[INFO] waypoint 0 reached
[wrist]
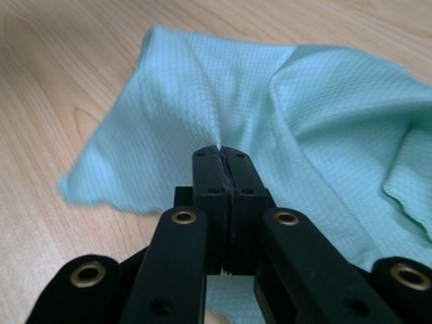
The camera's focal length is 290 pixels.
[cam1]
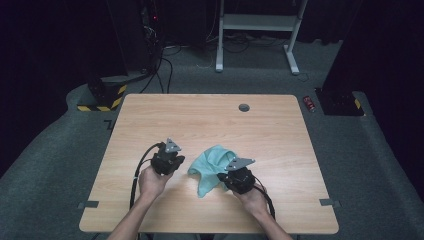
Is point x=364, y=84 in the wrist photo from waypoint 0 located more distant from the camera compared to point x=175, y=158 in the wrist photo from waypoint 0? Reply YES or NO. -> YES
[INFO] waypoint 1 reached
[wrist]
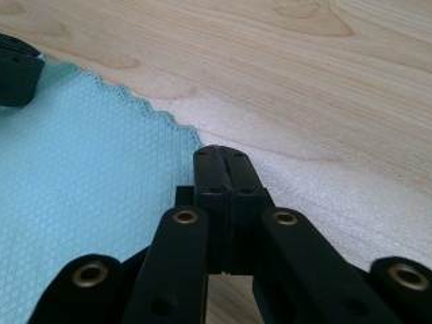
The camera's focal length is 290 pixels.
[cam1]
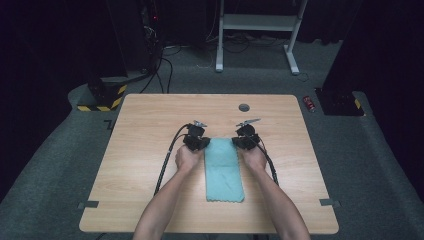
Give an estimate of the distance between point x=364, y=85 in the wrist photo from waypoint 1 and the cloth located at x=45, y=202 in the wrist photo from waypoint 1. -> 0.141 m
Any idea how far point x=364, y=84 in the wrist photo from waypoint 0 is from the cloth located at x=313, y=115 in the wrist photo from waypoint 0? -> 0.028 m
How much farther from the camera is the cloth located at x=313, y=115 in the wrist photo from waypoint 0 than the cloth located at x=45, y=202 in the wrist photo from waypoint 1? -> 0.045 m
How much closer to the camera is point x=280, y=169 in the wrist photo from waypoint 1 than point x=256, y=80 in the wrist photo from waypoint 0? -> 0.063 m
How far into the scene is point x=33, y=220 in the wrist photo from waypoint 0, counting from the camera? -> 0.144 m
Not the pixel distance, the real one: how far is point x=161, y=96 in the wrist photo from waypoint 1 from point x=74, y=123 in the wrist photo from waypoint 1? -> 0.040 m
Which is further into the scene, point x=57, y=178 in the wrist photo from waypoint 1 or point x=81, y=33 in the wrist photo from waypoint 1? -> Point x=81, y=33 in the wrist photo from waypoint 1
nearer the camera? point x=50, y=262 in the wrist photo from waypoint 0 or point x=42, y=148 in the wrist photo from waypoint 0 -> Point x=50, y=262 in the wrist photo from waypoint 0
